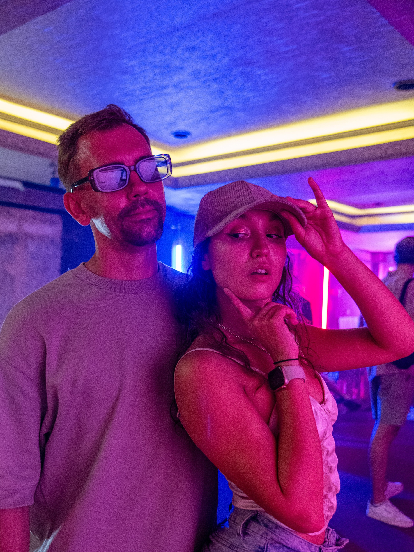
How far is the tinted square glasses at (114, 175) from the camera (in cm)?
108.5
